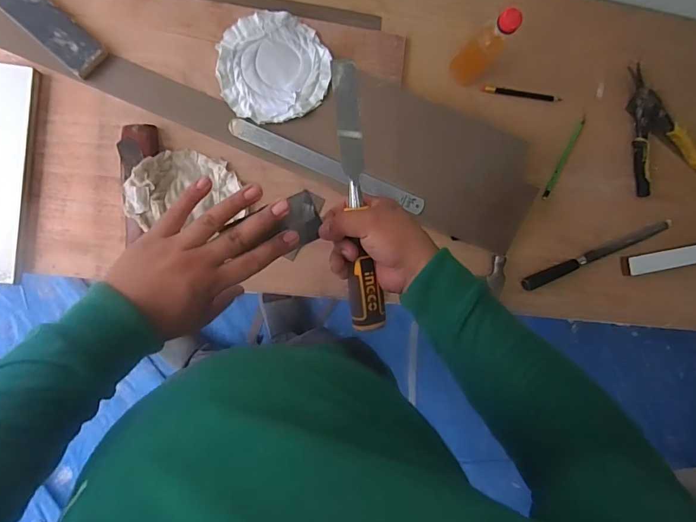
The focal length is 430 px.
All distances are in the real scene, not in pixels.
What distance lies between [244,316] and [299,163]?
714mm

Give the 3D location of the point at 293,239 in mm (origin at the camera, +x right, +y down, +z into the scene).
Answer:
(-49, -20, 387)

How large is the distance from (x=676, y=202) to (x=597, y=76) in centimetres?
28.6

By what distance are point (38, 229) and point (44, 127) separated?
154mm

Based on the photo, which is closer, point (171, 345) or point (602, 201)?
point (602, 201)

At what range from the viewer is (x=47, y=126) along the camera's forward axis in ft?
2.115

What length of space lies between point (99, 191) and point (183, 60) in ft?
0.800

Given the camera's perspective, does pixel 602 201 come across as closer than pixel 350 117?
No

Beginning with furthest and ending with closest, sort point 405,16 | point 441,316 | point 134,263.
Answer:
point 405,16
point 441,316
point 134,263

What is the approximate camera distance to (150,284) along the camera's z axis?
0.350 metres

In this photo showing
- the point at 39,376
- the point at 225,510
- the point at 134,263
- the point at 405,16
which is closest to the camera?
the point at 225,510

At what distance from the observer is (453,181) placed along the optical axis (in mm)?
714

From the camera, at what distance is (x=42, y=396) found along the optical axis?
11.89 inches

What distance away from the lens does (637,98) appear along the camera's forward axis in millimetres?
786

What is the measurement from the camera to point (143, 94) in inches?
26.11

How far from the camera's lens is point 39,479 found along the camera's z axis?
0.311 metres

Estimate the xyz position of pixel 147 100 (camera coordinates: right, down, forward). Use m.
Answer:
(-0.313, -0.251, 0.665)

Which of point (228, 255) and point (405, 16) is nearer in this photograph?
point (228, 255)

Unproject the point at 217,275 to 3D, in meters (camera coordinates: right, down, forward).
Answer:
(-0.111, 0.012, 0.364)

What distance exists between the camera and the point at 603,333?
1.389 meters

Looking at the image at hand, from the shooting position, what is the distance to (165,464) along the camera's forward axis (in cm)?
26.1

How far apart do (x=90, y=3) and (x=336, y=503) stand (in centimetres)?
76.9

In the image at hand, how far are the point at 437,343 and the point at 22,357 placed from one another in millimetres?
331
